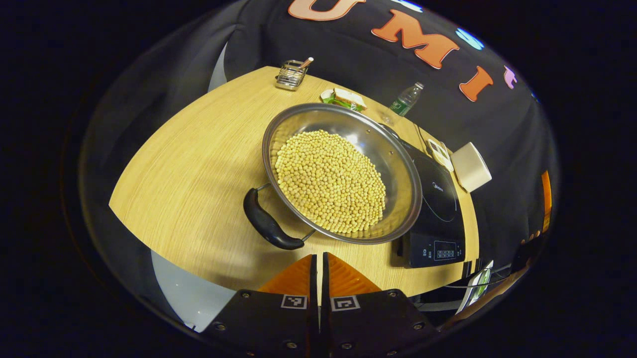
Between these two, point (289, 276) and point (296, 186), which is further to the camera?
point (296, 186)

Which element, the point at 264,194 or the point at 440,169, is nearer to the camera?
the point at 264,194

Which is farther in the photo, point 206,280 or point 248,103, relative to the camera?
point 248,103

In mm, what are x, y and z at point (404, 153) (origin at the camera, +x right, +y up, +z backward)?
(170, 62, -276)

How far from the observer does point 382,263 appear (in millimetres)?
216

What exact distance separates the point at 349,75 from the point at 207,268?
818 mm

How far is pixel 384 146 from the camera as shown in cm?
30.1

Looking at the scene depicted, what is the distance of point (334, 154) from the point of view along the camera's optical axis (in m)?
0.285

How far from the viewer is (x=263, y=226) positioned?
136 mm

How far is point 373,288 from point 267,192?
18.6 centimetres

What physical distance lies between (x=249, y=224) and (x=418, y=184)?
0.906ft

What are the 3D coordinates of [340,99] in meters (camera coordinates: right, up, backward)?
(0.064, 0.269, -0.398)

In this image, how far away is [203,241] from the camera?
14.5 cm

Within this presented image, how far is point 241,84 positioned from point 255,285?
0.546m

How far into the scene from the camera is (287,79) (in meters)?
0.375

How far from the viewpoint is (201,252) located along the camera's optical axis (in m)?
0.135

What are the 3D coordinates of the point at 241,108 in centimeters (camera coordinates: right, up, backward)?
(-17.5, 18.8, -29.6)

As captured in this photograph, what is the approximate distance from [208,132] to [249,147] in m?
0.096

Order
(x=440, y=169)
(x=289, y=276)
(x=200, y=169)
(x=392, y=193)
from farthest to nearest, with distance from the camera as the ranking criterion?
(x=440, y=169)
(x=392, y=193)
(x=200, y=169)
(x=289, y=276)

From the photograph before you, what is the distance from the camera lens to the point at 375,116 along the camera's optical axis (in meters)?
0.509

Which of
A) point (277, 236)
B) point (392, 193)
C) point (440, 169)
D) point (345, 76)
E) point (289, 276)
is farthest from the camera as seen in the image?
point (345, 76)

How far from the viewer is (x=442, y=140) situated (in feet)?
1.943

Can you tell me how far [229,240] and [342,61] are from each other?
0.765m
